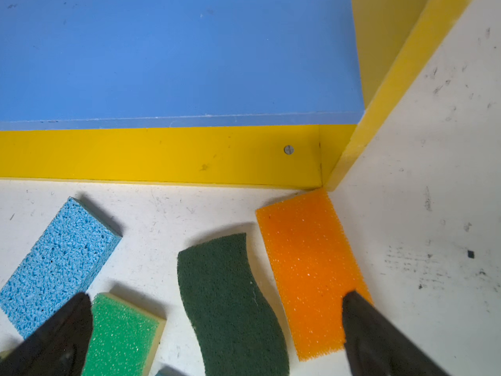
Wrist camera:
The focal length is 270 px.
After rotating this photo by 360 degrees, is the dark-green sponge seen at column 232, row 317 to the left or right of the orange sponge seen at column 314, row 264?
left
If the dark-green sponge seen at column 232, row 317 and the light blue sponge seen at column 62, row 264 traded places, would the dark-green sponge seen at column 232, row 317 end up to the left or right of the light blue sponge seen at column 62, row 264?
left
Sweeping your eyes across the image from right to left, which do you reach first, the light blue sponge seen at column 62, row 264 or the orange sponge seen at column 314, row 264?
the orange sponge
